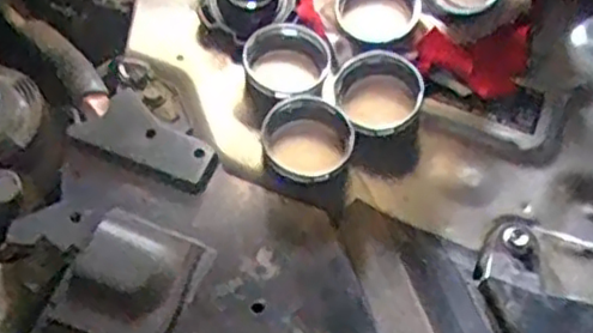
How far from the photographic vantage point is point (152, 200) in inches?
15.95

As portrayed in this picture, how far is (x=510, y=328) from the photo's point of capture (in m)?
0.384

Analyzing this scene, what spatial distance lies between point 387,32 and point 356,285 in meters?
0.176

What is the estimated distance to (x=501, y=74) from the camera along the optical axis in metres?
0.472

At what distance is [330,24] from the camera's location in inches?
19.07

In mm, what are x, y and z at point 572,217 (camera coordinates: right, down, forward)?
(157, 29, 438)

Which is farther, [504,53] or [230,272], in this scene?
[504,53]

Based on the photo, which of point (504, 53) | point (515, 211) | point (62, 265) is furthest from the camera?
point (504, 53)

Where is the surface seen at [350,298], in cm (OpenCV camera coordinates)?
(2.7, 6.7, 38.9)

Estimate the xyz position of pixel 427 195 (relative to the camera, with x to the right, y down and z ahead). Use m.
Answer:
(0.074, 0.017, 0.434)

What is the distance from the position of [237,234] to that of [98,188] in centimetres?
7.8

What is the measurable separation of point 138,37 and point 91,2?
0.066m

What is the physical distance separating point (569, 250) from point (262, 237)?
17.3cm

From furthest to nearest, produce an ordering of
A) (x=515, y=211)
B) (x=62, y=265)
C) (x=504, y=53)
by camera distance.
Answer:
(x=504, y=53) > (x=515, y=211) > (x=62, y=265)

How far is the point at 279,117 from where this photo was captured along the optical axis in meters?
0.446

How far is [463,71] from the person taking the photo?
1.532ft

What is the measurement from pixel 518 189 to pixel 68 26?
1.013ft

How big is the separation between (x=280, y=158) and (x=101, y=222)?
0.106 metres

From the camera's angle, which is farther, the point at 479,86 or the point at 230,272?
the point at 479,86

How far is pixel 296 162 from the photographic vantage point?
440mm

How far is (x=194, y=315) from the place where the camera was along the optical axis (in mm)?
379

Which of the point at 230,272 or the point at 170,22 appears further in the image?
the point at 170,22

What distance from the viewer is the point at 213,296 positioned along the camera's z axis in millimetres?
385
